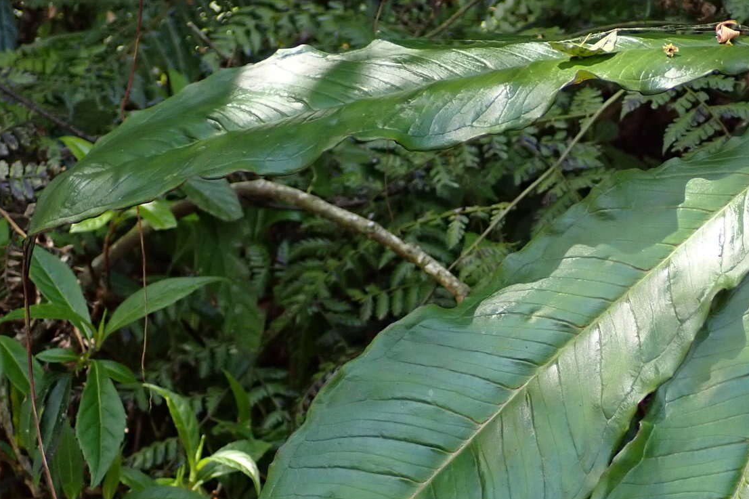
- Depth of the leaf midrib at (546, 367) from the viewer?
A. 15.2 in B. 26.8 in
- B. 26.8 in
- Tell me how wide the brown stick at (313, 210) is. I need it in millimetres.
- 9 mm
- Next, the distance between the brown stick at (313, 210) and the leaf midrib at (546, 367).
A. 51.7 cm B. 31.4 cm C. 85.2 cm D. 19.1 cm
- B. 31.4 cm
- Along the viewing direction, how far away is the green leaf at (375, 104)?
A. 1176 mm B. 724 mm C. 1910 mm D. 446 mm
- B. 724 mm
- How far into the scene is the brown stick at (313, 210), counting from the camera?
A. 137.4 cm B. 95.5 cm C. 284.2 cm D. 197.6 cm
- B. 95.5 cm
